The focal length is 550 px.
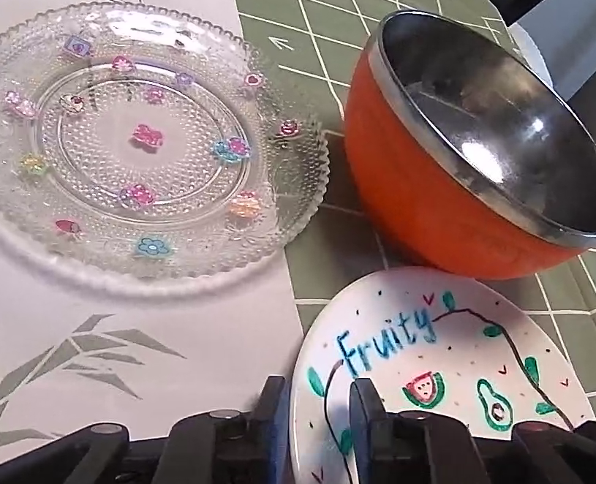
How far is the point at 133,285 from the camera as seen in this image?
16.9 centimetres

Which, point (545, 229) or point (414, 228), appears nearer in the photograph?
point (545, 229)

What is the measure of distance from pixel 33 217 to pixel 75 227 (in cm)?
1.5

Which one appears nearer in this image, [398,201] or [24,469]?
[24,469]

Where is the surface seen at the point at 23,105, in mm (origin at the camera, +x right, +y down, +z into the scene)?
(-108, -54, 190)

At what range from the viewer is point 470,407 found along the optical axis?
18.9 cm

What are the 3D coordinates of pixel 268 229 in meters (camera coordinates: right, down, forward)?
(-0.011, -0.005, 0.206)

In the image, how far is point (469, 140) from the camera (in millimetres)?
243

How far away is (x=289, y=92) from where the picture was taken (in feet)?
0.854

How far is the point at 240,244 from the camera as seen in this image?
196 millimetres

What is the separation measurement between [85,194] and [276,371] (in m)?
0.090

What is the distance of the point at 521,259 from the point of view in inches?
7.23

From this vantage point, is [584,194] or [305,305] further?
[584,194]

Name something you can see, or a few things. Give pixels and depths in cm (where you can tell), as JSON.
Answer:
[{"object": "clear glass plate", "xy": [140, 148]}, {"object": "Fruity plate", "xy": [439, 360], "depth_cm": 19.5}, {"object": "orange bowl", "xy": [469, 156]}]

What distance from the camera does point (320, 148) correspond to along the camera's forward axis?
0.234 metres

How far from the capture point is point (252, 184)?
0.217m

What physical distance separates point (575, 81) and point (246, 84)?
1.388m

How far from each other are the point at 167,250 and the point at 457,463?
0.127 metres
